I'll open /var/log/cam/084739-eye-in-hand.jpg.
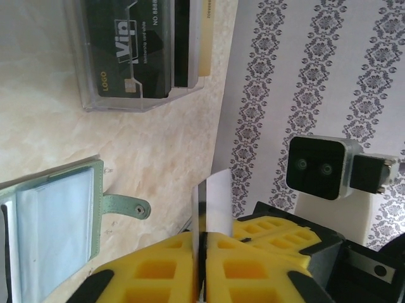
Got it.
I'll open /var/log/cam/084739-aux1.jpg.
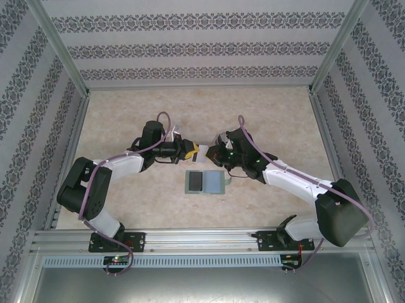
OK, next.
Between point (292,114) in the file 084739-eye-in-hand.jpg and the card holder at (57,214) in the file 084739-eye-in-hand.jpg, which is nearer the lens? card holder at (57,214) in the file 084739-eye-in-hand.jpg
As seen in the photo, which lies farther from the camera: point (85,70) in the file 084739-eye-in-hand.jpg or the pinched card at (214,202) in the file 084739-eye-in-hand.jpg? point (85,70) in the file 084739-eye-in-hand.jpg
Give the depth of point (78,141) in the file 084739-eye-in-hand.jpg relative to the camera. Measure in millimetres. 206
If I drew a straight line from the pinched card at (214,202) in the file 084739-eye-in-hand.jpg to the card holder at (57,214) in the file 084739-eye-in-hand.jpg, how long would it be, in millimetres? 153
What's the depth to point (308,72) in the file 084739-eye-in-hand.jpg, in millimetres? 618
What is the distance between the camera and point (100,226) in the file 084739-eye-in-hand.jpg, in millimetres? 249
